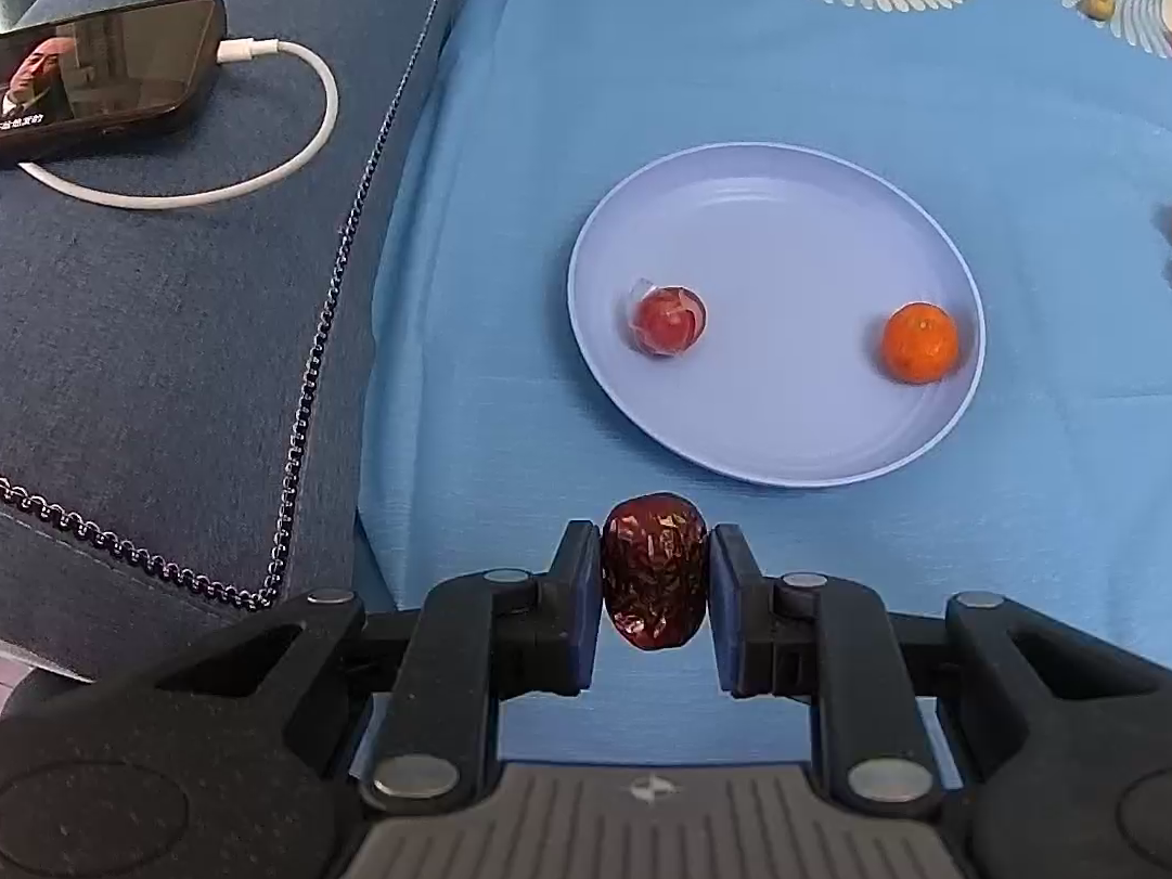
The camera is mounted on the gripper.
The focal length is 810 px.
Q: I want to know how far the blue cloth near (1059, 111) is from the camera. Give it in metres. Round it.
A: 0.51 metres
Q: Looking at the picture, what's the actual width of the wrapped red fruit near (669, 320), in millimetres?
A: 34 millimetres
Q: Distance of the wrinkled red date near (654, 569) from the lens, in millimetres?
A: 137 millimetres
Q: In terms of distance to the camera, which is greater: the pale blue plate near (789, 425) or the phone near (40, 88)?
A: the pale blue plate
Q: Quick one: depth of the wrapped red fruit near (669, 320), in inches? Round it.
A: 14 inches
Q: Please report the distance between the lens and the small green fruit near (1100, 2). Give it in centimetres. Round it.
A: 57 centimetres
